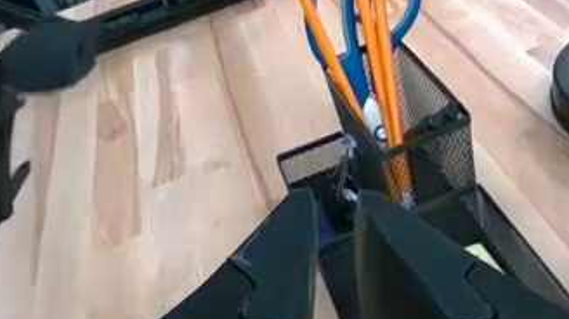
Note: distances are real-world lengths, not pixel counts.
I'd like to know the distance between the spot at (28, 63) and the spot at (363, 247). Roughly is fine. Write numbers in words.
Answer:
Eleven inches
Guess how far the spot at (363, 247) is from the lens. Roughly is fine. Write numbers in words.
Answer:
Four inches
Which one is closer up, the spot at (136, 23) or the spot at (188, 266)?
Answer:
The spot at (188, 266)
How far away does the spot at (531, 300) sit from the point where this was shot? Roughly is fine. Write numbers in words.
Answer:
Three inches
